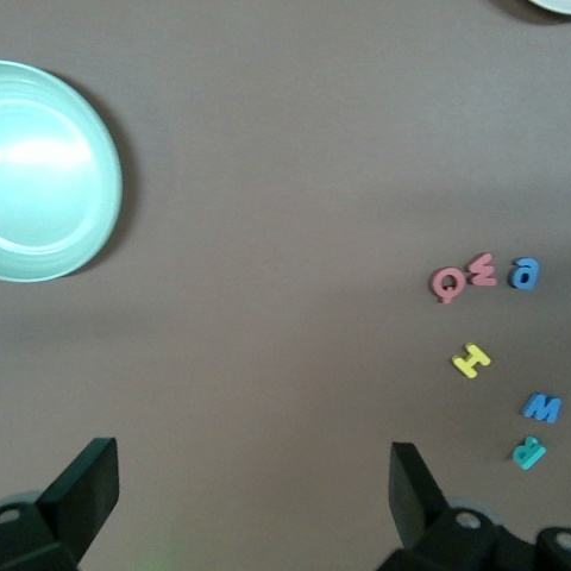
### Would the centre of the photo get closer to the pink Q-shaped letter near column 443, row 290 if the pink Q-shaped letter were nudged slightly rightward?
no

### If this photo were printed and then turned round through a full circle, which side would the pink Q-shaped letter be on, right or left?
right

